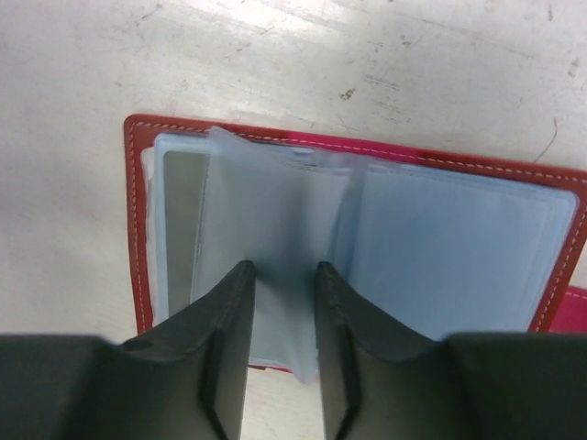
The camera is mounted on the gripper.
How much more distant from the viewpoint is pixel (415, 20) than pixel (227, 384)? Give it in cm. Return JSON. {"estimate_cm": 4}
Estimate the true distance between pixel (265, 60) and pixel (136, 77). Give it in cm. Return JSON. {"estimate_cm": 5}
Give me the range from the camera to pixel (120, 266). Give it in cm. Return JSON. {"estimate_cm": 17}
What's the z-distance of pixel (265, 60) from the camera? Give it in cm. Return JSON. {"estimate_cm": 13}
